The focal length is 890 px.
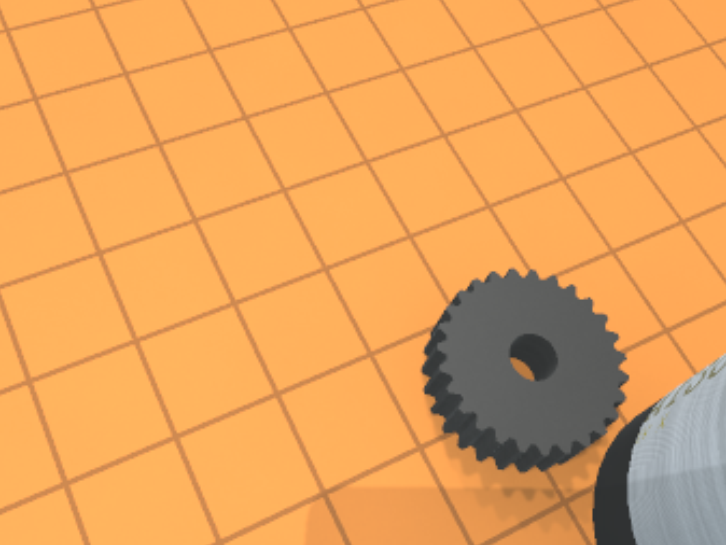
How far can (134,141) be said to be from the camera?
18.4 cm

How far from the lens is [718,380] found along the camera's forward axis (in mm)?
135

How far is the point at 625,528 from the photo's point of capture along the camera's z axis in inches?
6.01

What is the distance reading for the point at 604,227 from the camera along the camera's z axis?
0.195 m

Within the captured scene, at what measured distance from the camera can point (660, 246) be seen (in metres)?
0.195

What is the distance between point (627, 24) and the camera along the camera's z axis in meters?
0.224

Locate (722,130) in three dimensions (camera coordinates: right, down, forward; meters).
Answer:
(0.085, -0.034, 0.214)

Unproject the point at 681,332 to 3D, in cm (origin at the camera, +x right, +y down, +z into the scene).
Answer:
(6.5, 1.2, 18.6)

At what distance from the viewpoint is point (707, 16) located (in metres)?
0.231

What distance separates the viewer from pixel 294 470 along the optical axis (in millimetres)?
159

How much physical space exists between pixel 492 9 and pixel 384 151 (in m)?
0.053
